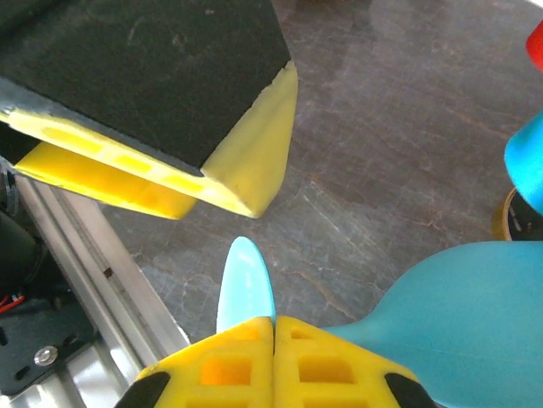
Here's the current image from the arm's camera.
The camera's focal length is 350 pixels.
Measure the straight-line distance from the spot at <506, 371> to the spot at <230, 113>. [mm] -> About 131 millimeters, straight-line.
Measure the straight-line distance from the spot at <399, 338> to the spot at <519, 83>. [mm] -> About 471 millimeters, straight-line.
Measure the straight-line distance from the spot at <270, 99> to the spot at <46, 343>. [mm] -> About 286 millimeters, straight-line.
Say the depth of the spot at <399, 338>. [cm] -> Depth: 13 centimeters.
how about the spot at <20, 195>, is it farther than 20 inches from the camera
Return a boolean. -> False
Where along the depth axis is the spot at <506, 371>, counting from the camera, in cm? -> Estimated at 12 centimeters.
